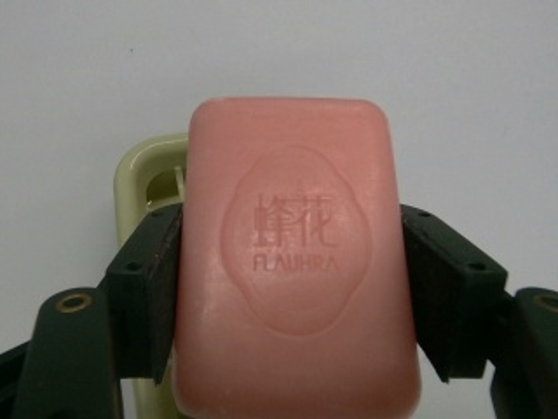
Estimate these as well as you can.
Depth to the pale yellow-green soap dish at pixel 147,178, please. Answer in inches. No need to be exact. Reply in plain English.
Answer:
The camera is separated from the pale yellow-green soap dish at pixel 147,178 by 6 inches.
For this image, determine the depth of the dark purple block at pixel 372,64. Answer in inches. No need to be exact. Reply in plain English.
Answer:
I don't see any dark purple block in this image.
Does the photo show a pink soap bar?
Answer:
yes
